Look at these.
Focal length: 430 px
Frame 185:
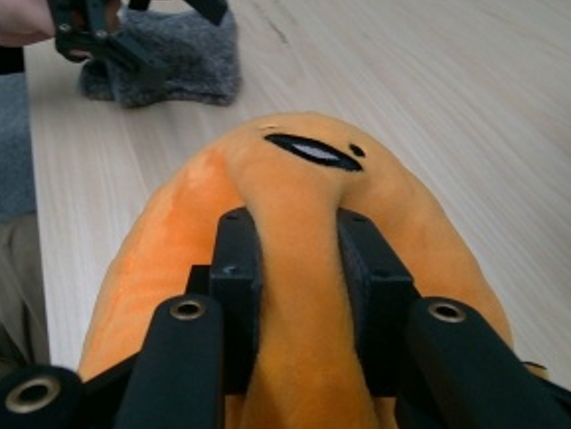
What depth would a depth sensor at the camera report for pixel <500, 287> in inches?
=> 11 inches
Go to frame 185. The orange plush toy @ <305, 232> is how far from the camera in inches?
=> 4 inches
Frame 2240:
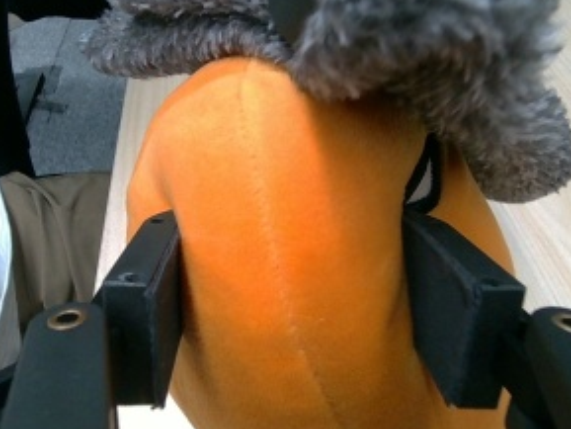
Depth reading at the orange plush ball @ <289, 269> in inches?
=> 3 inches
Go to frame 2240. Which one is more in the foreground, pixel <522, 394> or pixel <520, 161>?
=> pixel <522, 394>
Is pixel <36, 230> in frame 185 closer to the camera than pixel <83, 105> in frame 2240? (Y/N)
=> Y
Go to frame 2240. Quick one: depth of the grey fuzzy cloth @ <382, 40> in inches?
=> 3 inches
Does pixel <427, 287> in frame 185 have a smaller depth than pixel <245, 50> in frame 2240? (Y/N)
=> N
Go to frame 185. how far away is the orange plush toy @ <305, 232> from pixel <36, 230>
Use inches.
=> 16 inches
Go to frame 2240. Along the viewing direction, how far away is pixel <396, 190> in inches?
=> 3 inches
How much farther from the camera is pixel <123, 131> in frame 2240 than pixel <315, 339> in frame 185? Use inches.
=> 7 inches
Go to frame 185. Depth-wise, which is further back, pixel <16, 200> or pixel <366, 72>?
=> pixel <16, 200>
